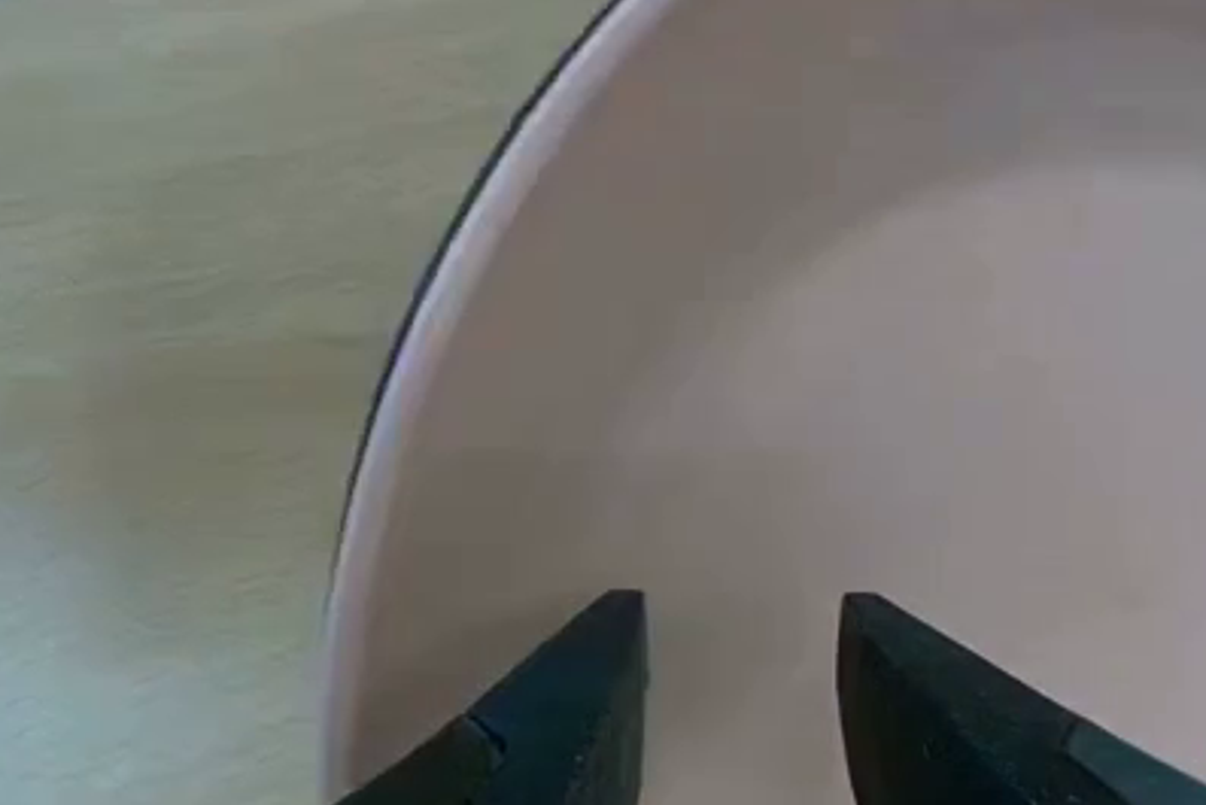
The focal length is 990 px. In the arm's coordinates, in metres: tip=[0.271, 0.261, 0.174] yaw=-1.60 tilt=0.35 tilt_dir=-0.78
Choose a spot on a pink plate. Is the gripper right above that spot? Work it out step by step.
Pink plate: at (1113, 369)
Going straight down, the gripper lands at: (709, 604)
Error right in the image ≈ 0.059 m
Error up in the image ≈ 0.030 m
Image right, in the arm's axes = (cos(yaw), sin(yaw)) = (cos(-1.60), sin(-1.60)) = (-0.029, -1.000)
Image up, in the arm's axes = (-sin(yaw), cos(yaw)) = (1.000, -0.029)
Move = error right × image right + error up × image up = 0.059 × (-0.029, -1.000) + 0.030 × (1.000, -0.029) = (0.028, -0.060) m
Goal = tip + move = (0.271, 0.261) + (0.028, -0.060) = (0.299, 0.201) m
Length of the move = √(0.028² + (-0.060)²) = 0.066 m
Lined up (within 0.02 m)? 0.066 ≥ 0.02, so no
